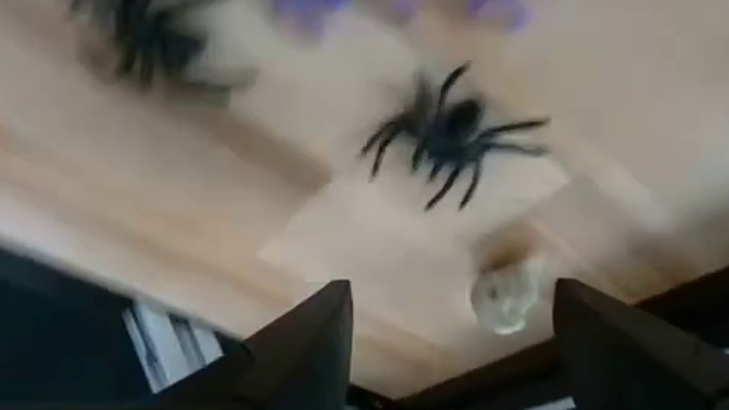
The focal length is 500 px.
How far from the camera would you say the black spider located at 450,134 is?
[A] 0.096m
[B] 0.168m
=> A
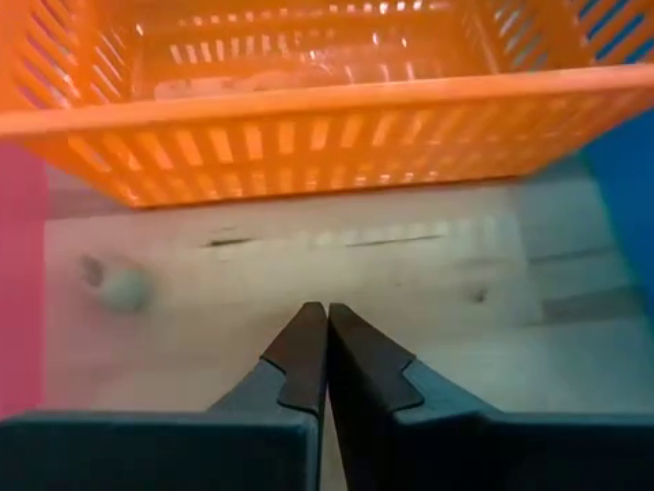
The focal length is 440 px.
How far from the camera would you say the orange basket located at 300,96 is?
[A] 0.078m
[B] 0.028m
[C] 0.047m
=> A
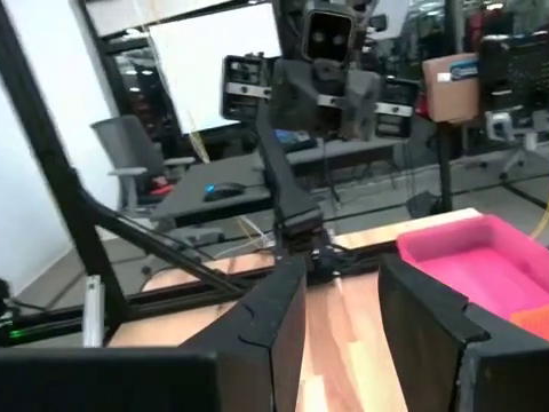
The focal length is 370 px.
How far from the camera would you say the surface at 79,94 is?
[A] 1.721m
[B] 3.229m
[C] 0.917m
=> B
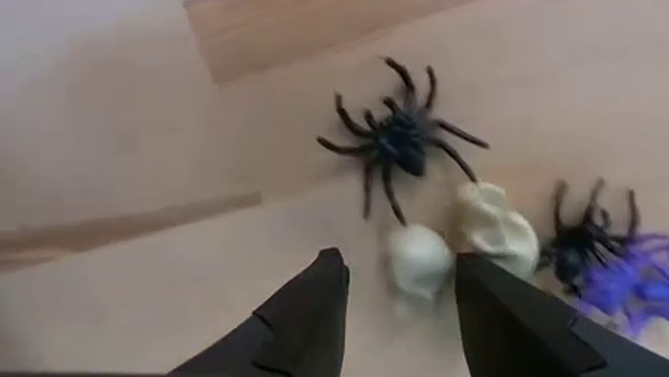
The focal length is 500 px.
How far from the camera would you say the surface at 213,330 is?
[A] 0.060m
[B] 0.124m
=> B
